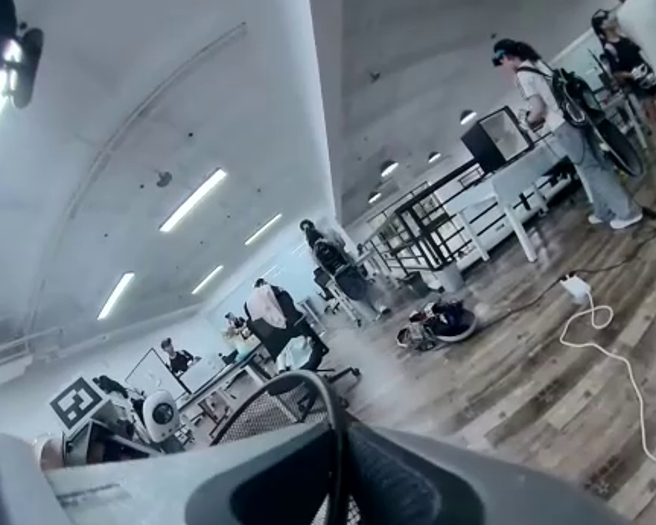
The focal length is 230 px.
1. Does the spot at column 256, row 265 appear closer to the camera than the spot at column 475, row 356 in this picture?
no
2. Does the spot at column 206, row 372 appear closer to the camera than the spot at column 509, row 419 in this picture?
no
3. Does the spot at column 315, row 297 appear closer to the camera than the spot at column 226, row 116 in this picture?
no
4. Estimate depth: the spot at column 274, row 312. Use m. Number only.
2.03
5. how far away is the spot at column 256, row 265 from the spot at column 475, row 356
Use m. Number only.
5.46
6. Could you work out the distance between the spot at column 206, row 372 and the spot at column 274, row 312 (m)? Number only.
1.17
